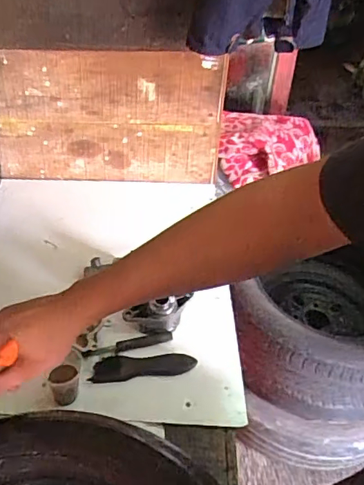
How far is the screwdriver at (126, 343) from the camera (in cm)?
88.5
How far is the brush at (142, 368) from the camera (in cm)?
85.7
